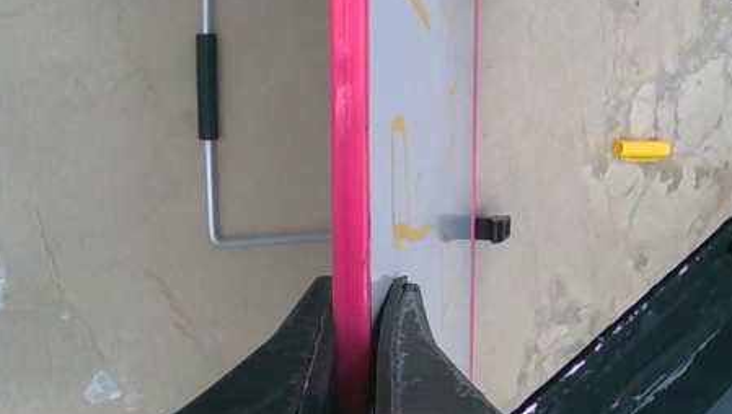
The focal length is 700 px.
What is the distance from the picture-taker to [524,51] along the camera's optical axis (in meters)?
0.42

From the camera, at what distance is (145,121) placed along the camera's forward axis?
0.35 meters

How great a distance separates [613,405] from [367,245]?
1.434 feet

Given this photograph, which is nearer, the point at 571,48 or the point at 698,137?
the point at 571,48

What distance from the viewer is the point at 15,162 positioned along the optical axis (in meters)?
0.33

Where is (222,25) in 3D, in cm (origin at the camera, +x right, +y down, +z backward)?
(-7.2, -9.2, -35.3)

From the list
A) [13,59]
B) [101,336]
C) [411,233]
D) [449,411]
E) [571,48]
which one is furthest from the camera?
[571,48]

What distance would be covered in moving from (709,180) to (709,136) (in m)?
0.03

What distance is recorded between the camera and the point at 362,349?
0.366 ft

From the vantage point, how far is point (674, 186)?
491 mm

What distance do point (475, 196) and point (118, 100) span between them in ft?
0.68

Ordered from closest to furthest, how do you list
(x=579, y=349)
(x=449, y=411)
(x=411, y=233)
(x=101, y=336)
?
(x=449, y=411) → (x=411, y=233) → (x=101, y=336) → (x=579, y=349)

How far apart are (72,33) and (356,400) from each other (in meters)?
0.28

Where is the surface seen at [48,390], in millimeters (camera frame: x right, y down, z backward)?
(-152, 88, -347)

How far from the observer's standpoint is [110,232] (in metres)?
0.35

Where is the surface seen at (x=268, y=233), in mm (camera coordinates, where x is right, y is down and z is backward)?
(-52, 14, -378)

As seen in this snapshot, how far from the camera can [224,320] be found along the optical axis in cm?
37.5

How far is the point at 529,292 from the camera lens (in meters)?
0.45

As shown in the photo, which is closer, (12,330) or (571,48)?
(12,330)

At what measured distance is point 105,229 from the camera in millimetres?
346

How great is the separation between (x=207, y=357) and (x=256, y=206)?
3.29 inches

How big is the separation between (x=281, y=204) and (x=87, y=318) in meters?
0.11
